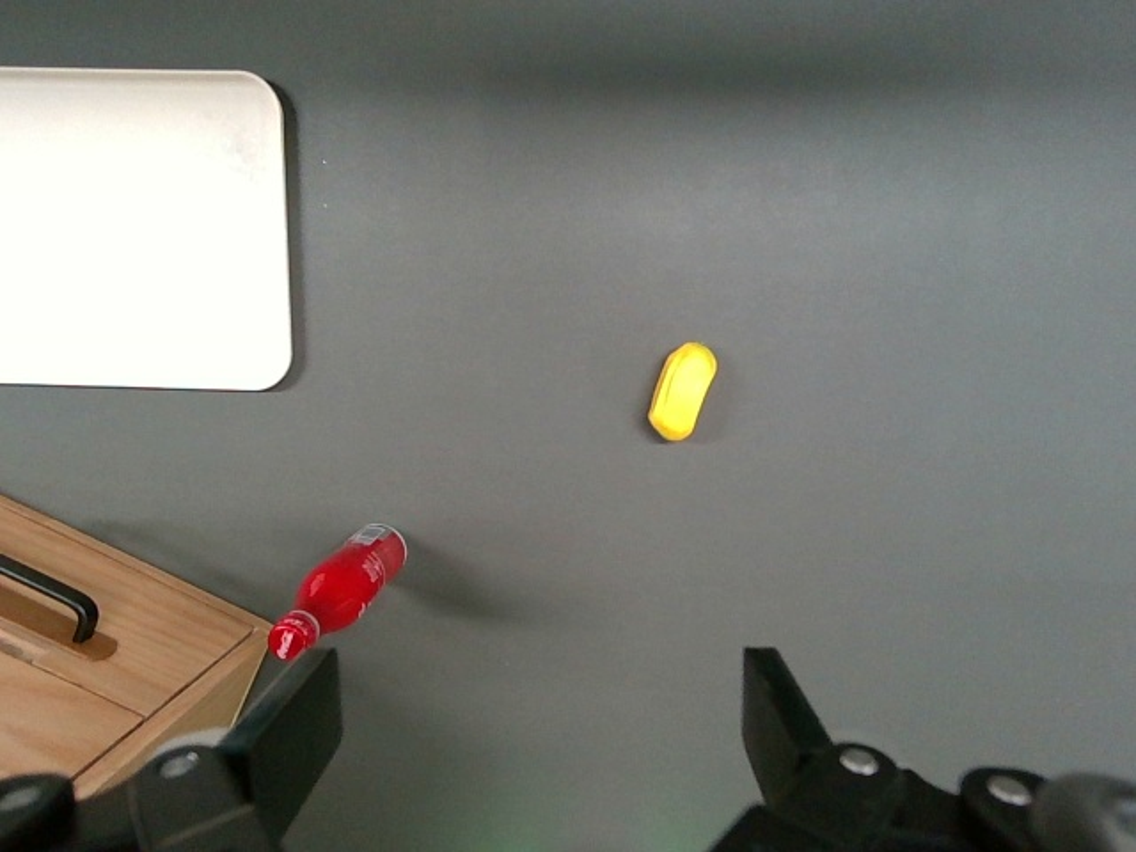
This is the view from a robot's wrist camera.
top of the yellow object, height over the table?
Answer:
It reaches 2.1 in.
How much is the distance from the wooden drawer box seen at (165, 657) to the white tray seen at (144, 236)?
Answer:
Best guess: 14.0 in.
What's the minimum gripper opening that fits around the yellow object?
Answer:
That'd be about 1.5 in.
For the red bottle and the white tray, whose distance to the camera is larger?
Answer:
The white tray sits farther back.
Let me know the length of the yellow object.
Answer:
Looks like 3.2 in.
